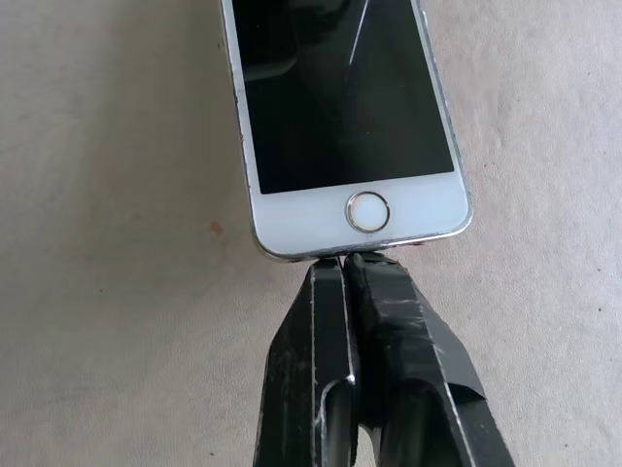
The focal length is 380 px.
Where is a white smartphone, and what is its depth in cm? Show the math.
Location: (351, 148)
Opposite edges: (241, 133), (444, 103)
Apparent size = sqrt((444 - 241)^2 + (133 - 103)^2) = 205 px
Actual size ≈ 5.5 cm
Depth = focal length * actual size / apparent size = 380 * 5.5 / 205 = 10.2 cm
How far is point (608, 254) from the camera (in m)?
0.125
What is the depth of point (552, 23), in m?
0.134
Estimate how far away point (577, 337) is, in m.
0.119
